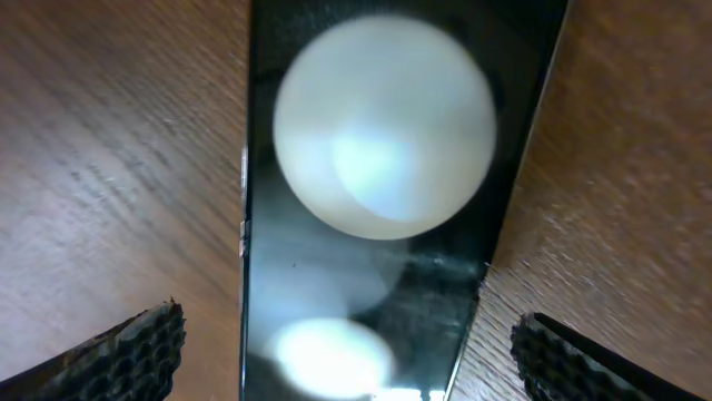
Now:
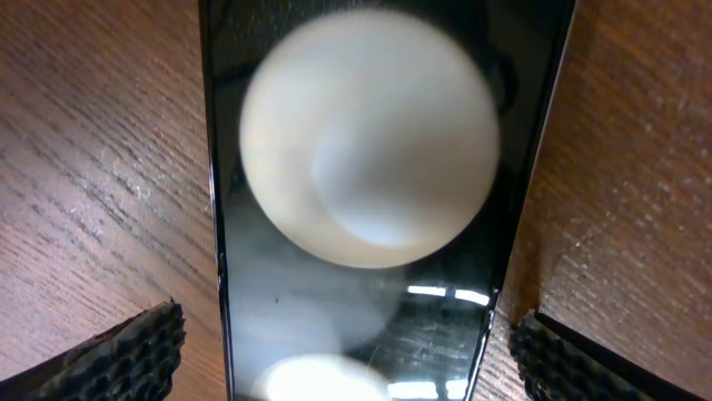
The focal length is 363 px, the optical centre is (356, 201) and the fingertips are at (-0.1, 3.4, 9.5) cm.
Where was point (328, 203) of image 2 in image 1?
[347, 180]
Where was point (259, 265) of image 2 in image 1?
[280, 234]
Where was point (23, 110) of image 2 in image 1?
[75, 86]
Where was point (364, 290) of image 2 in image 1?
[371, 259]
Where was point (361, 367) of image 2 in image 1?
[365, 331]
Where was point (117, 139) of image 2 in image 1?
[159, 116]
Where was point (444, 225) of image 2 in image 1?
[446, 203]
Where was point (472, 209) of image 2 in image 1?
[470, 190]
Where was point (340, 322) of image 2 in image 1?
[348, 289]
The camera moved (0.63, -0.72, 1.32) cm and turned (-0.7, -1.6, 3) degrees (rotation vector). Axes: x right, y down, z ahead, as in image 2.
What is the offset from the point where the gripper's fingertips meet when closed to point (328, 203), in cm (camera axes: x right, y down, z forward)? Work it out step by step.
Match in image 1: (347, 180)
Lens distortion: small
With the camera's turn undone = (347, 180) rotated by (0.7, 1.6, -3) degrees = (356, 176)
Parallax in x = 356 − 328 = 28 px
Pixels from centre = 356 − 356 = 0 px
Depth = (focal length × move right − pixels from centre × move ahead) / parallax = (363 × 0.63 − 0 × 1.32) / 28 = (228.69 − 0) / 28 = 228.69 / 28 = 8.2 cm
Right of the camera = (x − centre x) × depth / focal length = (328 − 356) × 8.2 / 363 = -0.6 cm
Down from the camera = (y − centre y) × depth / focal length = (203 − 201) × 8.2 / 363 = 0.0 cm
Offset = (right, down, depth) − fingertips = (-0.6, 0.0, 8.2) − (-0.1, 3.4, 9.5) = (-0.5, -3.4, -1.3) cm
Is that point where the fingertips would close? no
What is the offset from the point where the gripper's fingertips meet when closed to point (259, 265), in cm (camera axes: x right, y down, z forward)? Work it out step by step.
Match in image 1: (280, 234)
Lens distortion: small
With the camera's turn undone = (280, 234) rotated by (0.7, 1.6, -3) degrees = (292, 233)
Parallax in x = 292 − 259 = 33 px
Pixels from centre = 292 − 356 = -64 px
Depth = (focal length × move right − pixels from centre × move ahead) / parallax = (363 × 0.63 − (-64) × 1.32) / 33 = (228.69 − (-84.48)) / 33 = 313.17 / 33 = 9.5 cm
Right of the camera = (x − centre x) × depth / focal length = (259 − 356) × 9.5 / 363 = -2.5 cm
Down from the camera = (y − centre y) × depth / focal length = (265 − 201) × 9.5 / 363 = 1.7 cm
Offset = (right, down, depth) − fingertips = (-2.5, 1.7, 9.5) − (-0.1, 3.4, 9.5) = (-2.4, -1.7, 0.0) cm
Is that point where the fingertips would close? maybe
